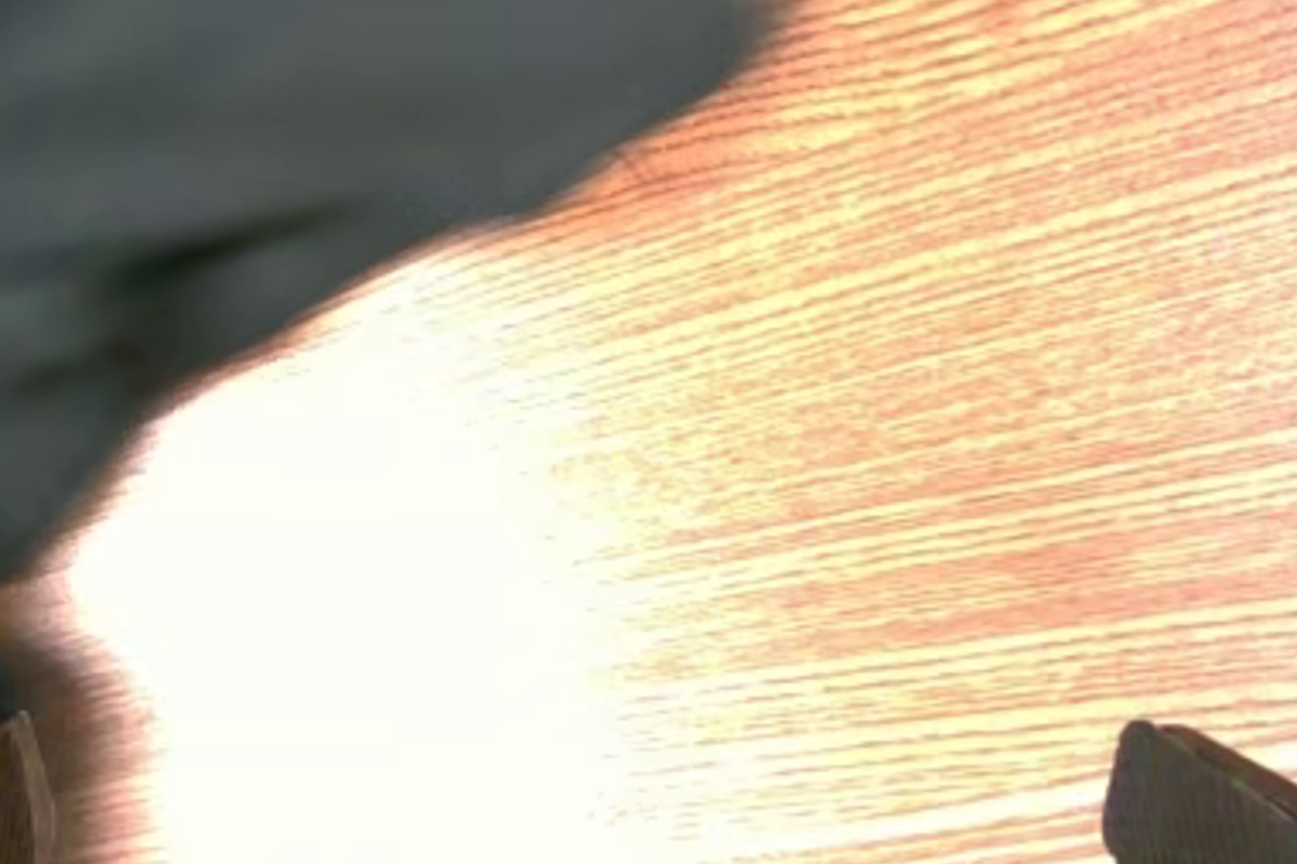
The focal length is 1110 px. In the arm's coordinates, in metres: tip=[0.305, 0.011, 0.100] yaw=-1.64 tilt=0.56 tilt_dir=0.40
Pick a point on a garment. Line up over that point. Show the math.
Garment: at (39, 46)
Where the gripper would land: (771, 595)
Error right in the image: about -0.168 m
Error up in the image: about 0.118 m
Image right, in the arm's axes = (cos(yaw), sin(yaw)) = (cos(-1.64), sin(-1.64)) = (-0.069, -0.998)
Image up, in the arm's axes = (-sin(yaw), cos(yaw)) = (0.998, -0.069)
Move = error right * image right + error up * image up = -0.168 * (-0.069, -0.998) + 0.118 * (0.998, -0.069) = (0.129, 0.160) m
New position = tip + move = (0.305, 0.011) + (0.129, 0.160) = (0.434, 0.171) m
Length of the move = sqrt(0.129^2 + 0.160^2) = 0.206 m
Lined up to begin with (within 0.02 m)? 0.206 >= 0.02, so no
